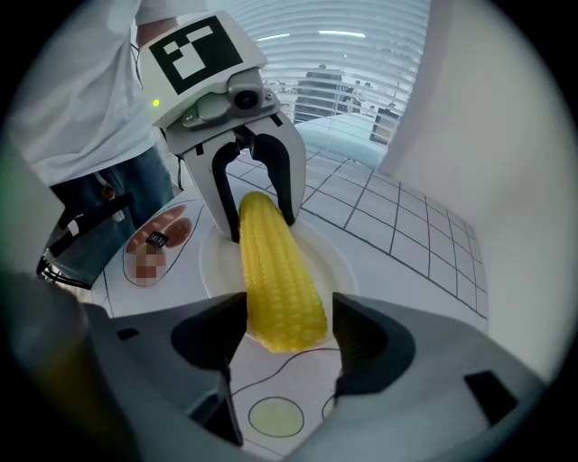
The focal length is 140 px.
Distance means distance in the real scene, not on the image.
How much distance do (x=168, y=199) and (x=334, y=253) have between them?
0.41 m

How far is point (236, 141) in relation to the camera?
104mm

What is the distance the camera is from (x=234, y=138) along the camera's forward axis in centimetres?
10.1

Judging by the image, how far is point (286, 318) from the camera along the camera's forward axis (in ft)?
0.22

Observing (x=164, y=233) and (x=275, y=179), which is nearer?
(x=275, y=179)

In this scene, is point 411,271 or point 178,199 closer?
point 411,271

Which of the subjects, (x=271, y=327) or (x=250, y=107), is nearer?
(x=271, y=327)

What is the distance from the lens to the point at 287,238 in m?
0.11

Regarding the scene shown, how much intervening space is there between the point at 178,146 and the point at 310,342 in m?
0.17

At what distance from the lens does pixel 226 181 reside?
118mm

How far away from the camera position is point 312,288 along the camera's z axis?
0.10 metres

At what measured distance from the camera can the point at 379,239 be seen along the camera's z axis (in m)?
0.16

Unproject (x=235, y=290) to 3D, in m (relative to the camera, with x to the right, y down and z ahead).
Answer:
(-0.052, 0.060, 0.121)

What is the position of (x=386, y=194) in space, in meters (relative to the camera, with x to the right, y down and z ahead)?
(0.185, -0.065, 0.221)

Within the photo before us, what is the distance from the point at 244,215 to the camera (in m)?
0.13

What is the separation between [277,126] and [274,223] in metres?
0.09

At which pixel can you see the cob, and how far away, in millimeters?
(275, 270), 89 millimeters

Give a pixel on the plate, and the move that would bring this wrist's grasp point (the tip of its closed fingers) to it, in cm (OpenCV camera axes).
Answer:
[214, 264], offset (-7.4, -1.4, 2.8)

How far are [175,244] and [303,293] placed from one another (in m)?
0.18
